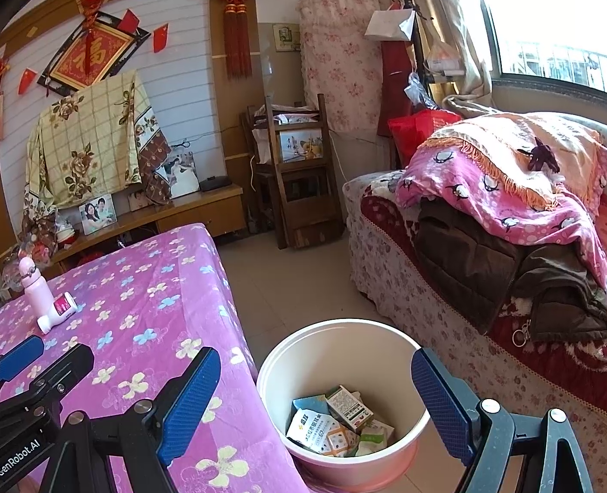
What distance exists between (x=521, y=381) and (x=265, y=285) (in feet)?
3.701

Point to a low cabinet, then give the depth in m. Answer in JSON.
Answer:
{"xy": [198, 211], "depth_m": 1.477}

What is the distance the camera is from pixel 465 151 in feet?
1.755

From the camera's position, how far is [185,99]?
4.867ft

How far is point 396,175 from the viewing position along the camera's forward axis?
77.6 cm

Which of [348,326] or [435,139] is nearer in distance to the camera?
[348,326]

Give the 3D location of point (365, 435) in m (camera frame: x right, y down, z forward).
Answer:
(0.119, 0.359, 0.405)

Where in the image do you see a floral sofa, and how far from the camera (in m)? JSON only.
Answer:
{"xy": [439, 319], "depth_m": 0.614}

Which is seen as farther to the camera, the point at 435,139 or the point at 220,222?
the point at 220,222

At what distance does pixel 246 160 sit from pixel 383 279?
135.1cm

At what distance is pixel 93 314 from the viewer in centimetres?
41.6

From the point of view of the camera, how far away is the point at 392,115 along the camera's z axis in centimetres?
127.2

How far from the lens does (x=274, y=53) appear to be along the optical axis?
161.2 cm

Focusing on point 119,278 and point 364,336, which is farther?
point 119,278

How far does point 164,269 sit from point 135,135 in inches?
47.42

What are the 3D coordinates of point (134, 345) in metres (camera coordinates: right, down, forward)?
(-0.261, 0.142, 0.325)

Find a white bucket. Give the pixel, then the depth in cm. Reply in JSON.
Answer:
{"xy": [273, 375], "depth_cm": 39.2}

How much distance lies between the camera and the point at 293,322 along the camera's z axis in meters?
1.020

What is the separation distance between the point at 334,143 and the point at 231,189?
70.4cm

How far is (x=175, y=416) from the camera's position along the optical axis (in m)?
0.064
